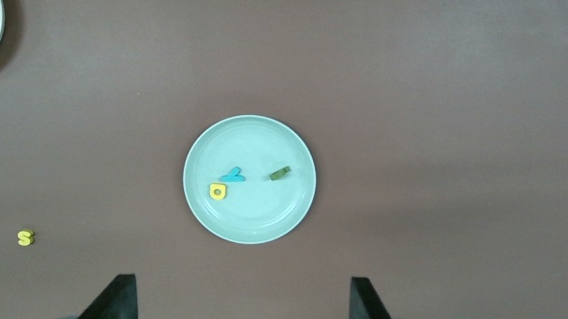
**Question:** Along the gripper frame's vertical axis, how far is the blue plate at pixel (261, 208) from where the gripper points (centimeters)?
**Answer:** 7.4 down

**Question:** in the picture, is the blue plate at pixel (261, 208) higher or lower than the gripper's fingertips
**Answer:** higher

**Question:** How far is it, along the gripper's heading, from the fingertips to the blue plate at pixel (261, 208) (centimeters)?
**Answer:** 40.1

